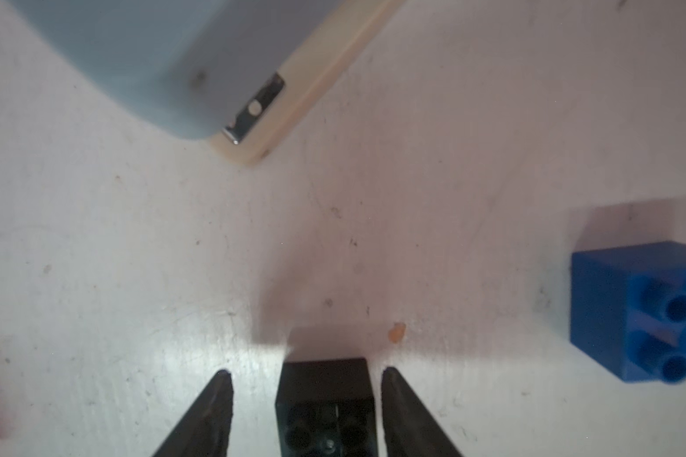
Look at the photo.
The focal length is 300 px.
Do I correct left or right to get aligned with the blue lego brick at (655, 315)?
right
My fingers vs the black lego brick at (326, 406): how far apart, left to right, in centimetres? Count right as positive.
0.5
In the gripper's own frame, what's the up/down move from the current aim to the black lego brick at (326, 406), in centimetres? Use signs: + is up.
-0.6
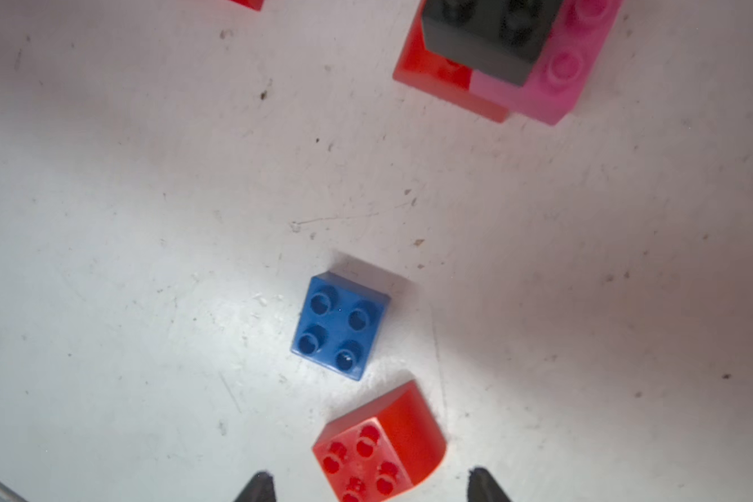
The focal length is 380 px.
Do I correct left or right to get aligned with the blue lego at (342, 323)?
left
